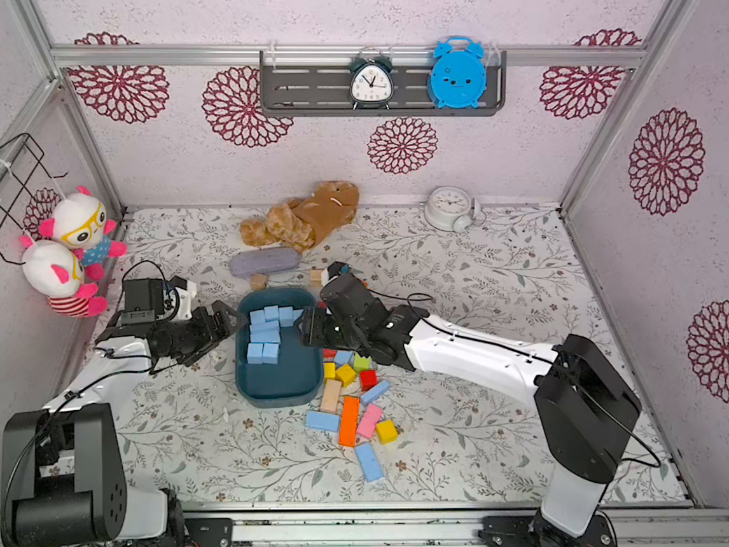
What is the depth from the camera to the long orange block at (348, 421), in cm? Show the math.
Edge pixels: (346, 446), (351, 396)
Physical size ~ 8.9 cm
Size in pixels = sqrt((351 - 346)**2 + (446 - 396)**2) = 50 px
Focal length ~ 470 px
Distance = focal length * physical size / size in pixels = 470 * 8.9 / 50 = 83.7 cm
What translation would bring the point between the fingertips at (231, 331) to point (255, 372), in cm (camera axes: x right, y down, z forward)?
3.9, 8.9, 4.3
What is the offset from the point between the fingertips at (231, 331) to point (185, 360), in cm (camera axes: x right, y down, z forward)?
-6.6, 3.8, -7.7
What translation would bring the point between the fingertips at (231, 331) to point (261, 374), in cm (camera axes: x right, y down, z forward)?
5.0, 9.3, 4.2
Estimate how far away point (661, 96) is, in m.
0.946
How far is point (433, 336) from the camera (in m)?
0.597
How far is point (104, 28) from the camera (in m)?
0.920
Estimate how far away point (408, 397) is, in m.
0.917
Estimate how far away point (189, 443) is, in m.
0.861
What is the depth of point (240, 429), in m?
0.878
